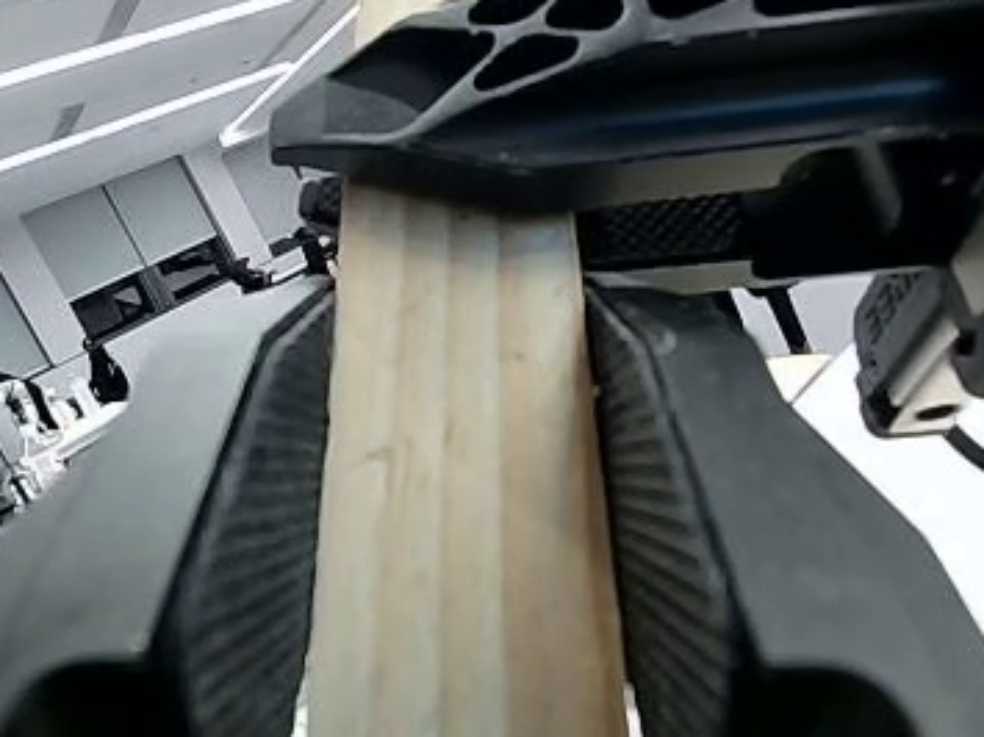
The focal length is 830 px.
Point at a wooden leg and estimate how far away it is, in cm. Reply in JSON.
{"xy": [447, 574], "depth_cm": 8.1}
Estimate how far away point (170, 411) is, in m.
0.070
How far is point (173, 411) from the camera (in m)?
0.070
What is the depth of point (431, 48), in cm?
10.6
